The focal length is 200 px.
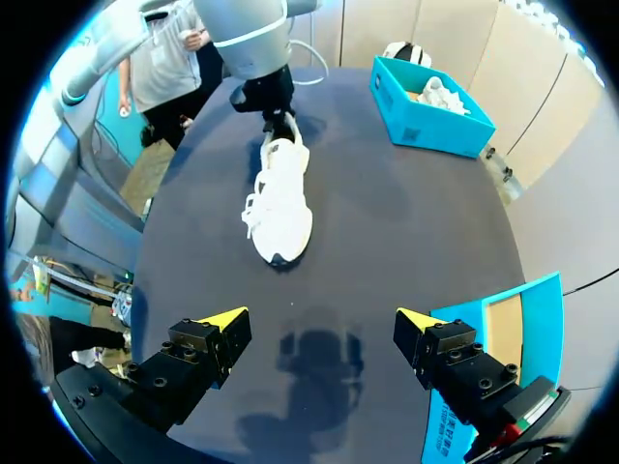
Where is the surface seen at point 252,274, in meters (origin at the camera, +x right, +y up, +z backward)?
(-0.124, -0.064, -0.340)

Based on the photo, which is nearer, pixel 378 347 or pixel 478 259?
pixel 378 347

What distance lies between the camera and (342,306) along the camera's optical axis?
321mm

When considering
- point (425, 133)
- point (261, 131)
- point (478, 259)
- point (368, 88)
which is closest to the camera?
point (478, 259)

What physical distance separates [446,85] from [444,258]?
66.6cm

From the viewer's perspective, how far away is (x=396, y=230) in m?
0.375

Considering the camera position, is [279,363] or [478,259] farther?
[478,259]

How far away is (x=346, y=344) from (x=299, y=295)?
0.375 feet

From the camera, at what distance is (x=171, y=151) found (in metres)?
1.545

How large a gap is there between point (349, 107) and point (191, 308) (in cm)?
66.9

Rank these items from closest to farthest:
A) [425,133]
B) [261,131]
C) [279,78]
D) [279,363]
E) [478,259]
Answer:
[279,78]
[279,363]
[478,259]
[425,133]
[261,131]

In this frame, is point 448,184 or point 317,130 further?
point 317,130

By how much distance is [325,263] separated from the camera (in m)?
0.350

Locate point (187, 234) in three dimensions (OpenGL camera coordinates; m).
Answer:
(-0.291, 0.007, -0.367)

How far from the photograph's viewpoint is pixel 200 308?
12.24 inches

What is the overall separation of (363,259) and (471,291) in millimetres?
246

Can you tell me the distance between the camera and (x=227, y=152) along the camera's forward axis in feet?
1.496

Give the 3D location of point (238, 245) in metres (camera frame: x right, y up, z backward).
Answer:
(-0.160, -0.014, -0.361)

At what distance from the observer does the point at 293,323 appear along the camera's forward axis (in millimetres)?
310

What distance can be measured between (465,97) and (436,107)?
0.281m

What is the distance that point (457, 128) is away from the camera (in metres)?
0.384

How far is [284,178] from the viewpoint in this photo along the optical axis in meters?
0.313

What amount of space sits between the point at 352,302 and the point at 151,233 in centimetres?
48.4
